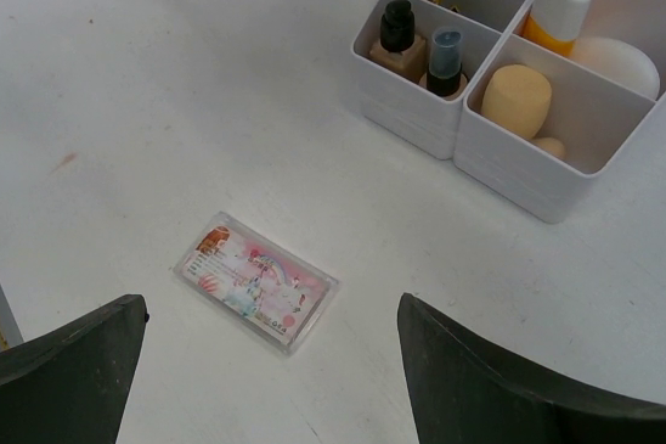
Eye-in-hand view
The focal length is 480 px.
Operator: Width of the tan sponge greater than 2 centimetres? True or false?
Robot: True.
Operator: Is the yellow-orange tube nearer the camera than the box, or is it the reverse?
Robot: The yellow-orange tube.
